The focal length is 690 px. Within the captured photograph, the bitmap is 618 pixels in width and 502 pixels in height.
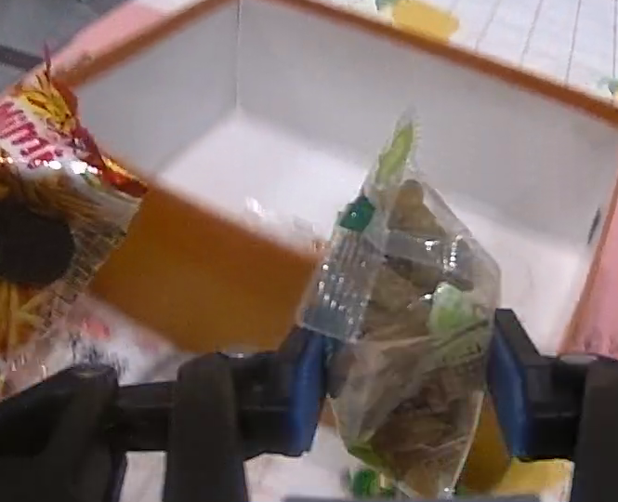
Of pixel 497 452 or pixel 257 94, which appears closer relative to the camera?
pixel 497 452

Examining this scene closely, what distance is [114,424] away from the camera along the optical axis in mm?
90

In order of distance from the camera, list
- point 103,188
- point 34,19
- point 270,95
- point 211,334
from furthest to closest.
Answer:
point 34,19, point 270,95, point 211,334, point 103,188

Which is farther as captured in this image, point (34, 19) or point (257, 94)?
point (34, 19)

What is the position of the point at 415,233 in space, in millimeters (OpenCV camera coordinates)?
(18, -3, 118)

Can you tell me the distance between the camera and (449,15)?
71.2cm

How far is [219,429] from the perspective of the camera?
81mm

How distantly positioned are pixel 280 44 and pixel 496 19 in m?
0.340

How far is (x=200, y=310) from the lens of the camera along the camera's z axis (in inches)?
13.32

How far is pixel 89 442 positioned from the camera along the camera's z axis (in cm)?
7.8

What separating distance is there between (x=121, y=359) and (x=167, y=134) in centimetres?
17.8

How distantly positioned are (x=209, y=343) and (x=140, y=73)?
0.578ft

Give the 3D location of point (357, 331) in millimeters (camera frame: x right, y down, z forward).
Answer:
(7, 13, 108)

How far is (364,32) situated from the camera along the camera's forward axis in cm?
43.9

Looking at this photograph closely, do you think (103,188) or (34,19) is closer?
(103,188)

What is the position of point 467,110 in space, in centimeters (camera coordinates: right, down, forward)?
(10.2, -9.0, 43.3)

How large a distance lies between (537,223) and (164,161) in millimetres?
263

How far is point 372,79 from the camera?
458 millimetres

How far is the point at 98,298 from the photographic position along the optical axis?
1.289ft

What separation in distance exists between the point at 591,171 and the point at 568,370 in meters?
0.348

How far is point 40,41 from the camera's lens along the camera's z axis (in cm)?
138.9

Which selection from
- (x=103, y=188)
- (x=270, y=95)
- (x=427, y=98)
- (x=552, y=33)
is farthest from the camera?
(x=552, y=33)

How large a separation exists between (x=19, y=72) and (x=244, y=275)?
1205 mm
